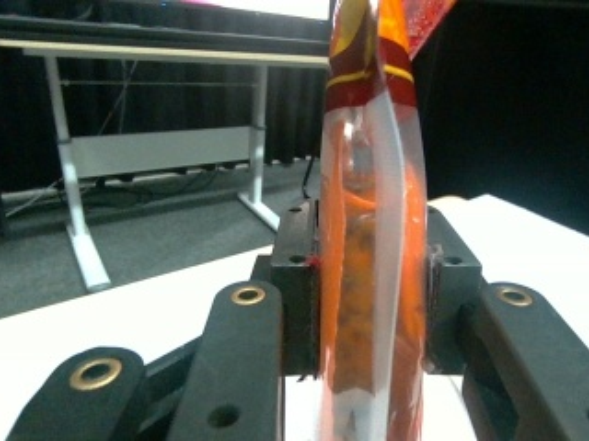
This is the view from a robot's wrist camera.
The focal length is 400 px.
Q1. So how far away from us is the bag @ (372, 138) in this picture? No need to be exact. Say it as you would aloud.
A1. Seven centimetres.

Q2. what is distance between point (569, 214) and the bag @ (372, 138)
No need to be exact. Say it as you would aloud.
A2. One hundred thirty-two centimetres.

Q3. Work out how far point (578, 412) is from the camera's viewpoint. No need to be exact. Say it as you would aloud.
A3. Five centimetres.

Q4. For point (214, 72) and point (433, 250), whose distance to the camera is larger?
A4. Point (214, 72).

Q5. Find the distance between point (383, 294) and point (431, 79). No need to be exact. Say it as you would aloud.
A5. One hundred fifty centimetres.

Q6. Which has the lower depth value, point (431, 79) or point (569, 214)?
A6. Point (569, 214).

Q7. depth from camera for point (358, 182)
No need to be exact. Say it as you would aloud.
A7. Seven centimetres.

